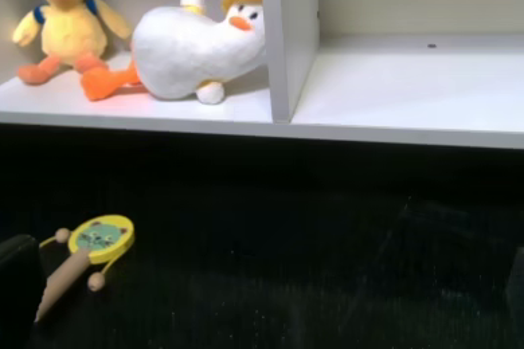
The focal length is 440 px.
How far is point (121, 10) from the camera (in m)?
0.497
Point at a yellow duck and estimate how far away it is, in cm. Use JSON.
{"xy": [74, 40], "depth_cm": 44.9}
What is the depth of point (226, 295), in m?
0.297
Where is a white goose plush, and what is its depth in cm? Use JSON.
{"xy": [196, 53], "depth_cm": 34.3}
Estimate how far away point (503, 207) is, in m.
0.347
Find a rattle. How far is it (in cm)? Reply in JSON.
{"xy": [98, 240], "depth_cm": 33.7}
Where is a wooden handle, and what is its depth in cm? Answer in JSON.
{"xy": [77, 263], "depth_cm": 31.5}
